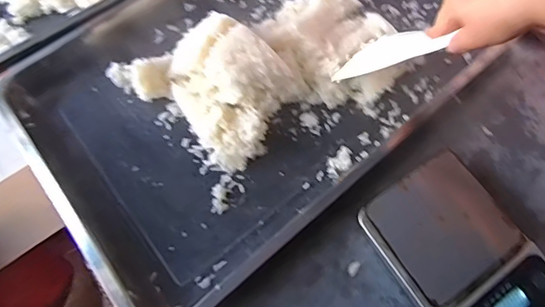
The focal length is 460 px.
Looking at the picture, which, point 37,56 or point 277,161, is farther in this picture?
point 37,56

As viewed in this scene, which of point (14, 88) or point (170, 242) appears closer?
point (170, 242)

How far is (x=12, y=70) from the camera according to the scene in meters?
0.621

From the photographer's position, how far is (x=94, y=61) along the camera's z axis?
653 millimetres

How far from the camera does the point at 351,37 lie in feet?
1.910

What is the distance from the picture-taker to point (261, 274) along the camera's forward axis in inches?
20.39

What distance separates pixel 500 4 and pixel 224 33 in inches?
12.94

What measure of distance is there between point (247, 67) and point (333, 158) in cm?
14.8

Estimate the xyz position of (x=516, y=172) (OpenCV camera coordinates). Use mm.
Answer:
(290, 24, 521)

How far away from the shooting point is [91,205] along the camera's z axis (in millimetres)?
557

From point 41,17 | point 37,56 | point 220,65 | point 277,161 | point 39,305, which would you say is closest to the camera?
point 220,65

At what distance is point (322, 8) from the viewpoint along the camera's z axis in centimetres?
58.7

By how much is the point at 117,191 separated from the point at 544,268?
1.592 ft

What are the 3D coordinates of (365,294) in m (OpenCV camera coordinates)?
(0.102, 0.148, 0.505)

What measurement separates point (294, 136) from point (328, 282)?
0.176 meters

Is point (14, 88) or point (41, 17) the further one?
point (41, 17)

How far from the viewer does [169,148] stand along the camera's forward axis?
59.9 cm

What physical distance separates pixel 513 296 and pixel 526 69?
0.947 ft

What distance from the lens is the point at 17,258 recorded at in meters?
0.892

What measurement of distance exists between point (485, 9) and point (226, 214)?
14.13 inches

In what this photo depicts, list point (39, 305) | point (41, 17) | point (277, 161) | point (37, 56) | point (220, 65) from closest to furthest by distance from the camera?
1. point (220, 65)
2. point (277, 161)
3. point (37, 56)
4. point (41, 17)
5. point (39, 305)

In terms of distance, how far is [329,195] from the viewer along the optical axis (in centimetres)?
50.1

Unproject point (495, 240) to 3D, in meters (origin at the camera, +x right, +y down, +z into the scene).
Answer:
(0.233, 0.091, 0.469)
